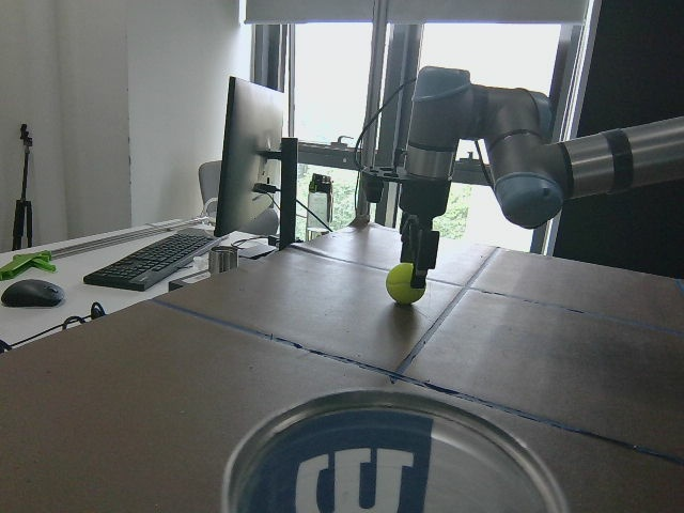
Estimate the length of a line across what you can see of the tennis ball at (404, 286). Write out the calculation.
Real size ≈ 6.5 cm
Edges: (394, 266), (412, 301)
Size in pixels = √((412 - 394)² + (301 - 266)²) = 39 px
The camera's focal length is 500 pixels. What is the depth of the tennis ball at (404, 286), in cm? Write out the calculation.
Depth = focal length × real size / size in pixels = 500 × 6.5 / 39 = 83.3 cm
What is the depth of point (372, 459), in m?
0.445
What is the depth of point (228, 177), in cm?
99.4
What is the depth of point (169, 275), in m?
1.155
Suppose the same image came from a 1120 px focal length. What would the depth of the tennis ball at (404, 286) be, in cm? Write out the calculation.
Depth = focal length × real size / size in pixels = 1120 × 6.5 / 39 = 186.7 cm
